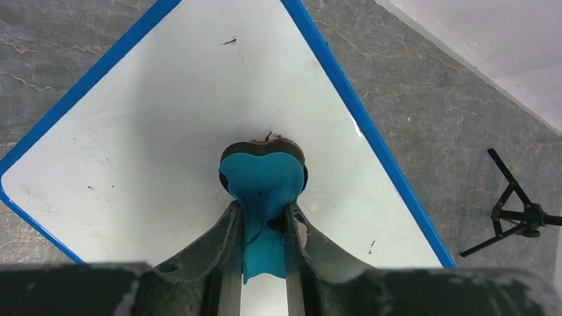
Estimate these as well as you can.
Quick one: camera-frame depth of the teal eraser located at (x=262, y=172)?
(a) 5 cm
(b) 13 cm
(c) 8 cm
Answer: b
